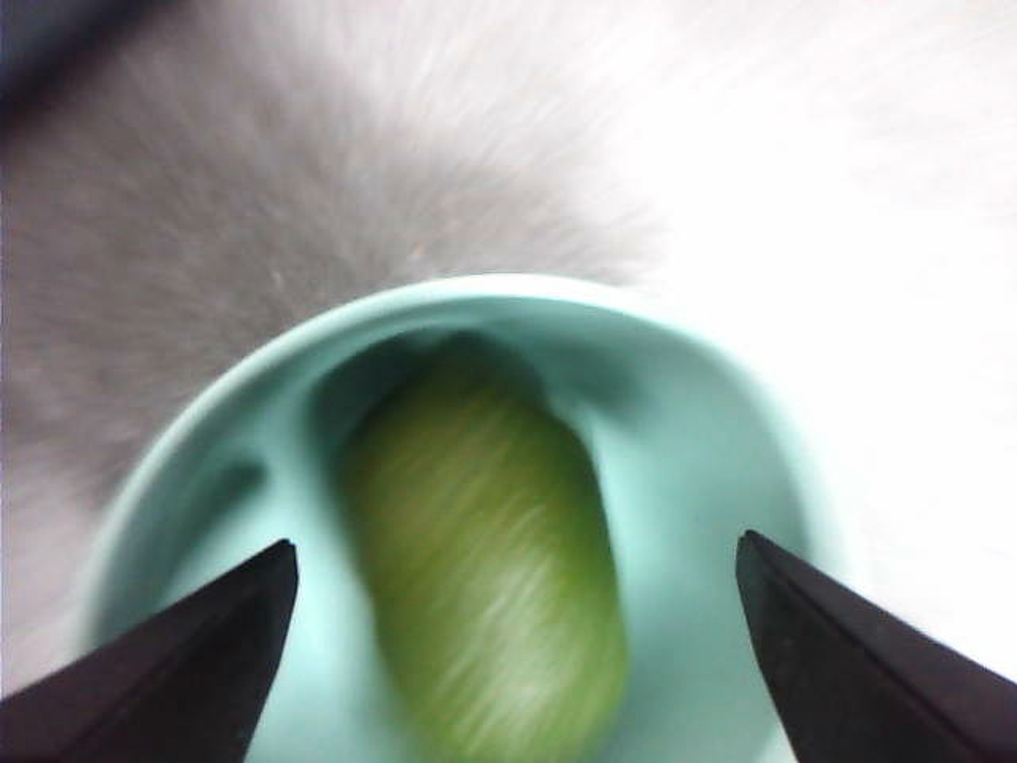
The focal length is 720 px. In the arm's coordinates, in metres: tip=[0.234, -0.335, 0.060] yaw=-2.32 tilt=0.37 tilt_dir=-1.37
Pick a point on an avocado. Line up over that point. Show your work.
Avocado: pixel (485, 563)
Going straight down, the gripper lands at: (526, 555)
Gap right in the picture ≈ -0.007 m
Gap up in the picture ≈ -0.001 m
Picture right, in the arm's axes = (cos(yaw), sin(yaw)) = (cos(-2.32), sin(-2.32)) = (-0.681, -0.732)
Picture up, in the arm's axes = (-sin(yaw), cos(yaw)) = (0.732, -0.681)
Move = gap right × picture right + gap up × picture up = -0.007 × (-0.681, -0.732) + (-0.001) × (0.732, -0.681) = (0.004, 0.006) m
Target = tip + move = (0.234, -0.335) + (0.004, 0.006) = (0.238, -0.329) m
Length of the move = √(0.004² + 0.006²) = 0.007 m
Already lined up (within 0.02 m)? 0.007 < 0.02, so yes
